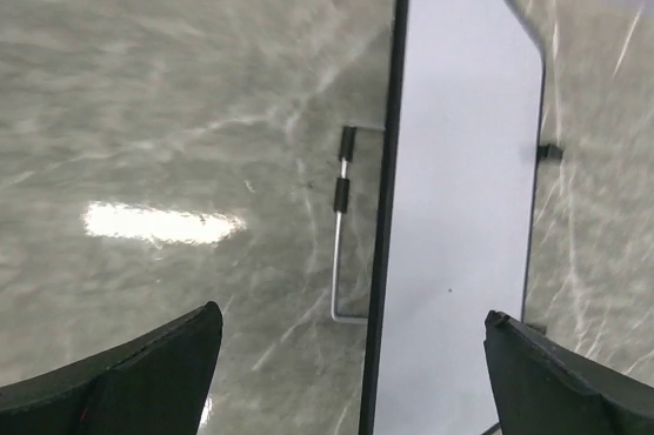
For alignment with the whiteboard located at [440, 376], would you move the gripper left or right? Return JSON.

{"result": "right"}

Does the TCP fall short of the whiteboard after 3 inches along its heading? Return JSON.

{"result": false}

